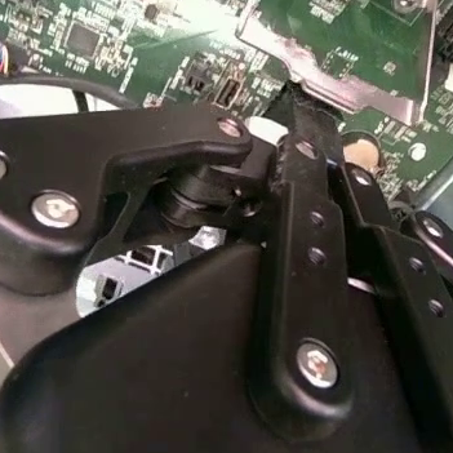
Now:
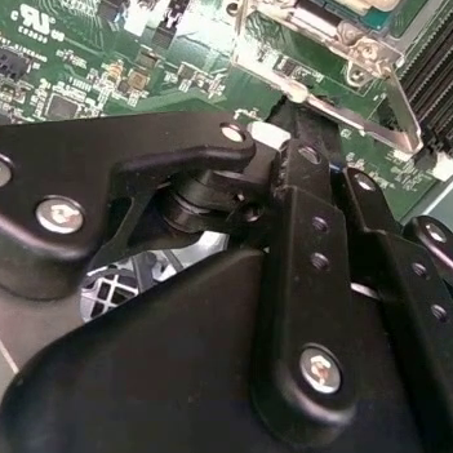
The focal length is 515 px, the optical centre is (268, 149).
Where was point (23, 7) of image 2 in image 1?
out of view
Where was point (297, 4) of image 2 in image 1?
out of view
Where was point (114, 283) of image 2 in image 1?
hidden
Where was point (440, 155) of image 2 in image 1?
out of view
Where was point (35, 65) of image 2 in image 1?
out of view
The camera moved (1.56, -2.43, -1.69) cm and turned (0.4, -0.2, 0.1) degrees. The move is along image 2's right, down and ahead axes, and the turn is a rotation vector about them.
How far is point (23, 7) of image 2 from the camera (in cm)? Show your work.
In image 1: out of view, so can't triangulate
Depth ≈ 19.2 cm
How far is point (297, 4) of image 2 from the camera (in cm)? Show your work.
In image 1: out of view, so can't triangulate
Depth ≈ 18.5 cm
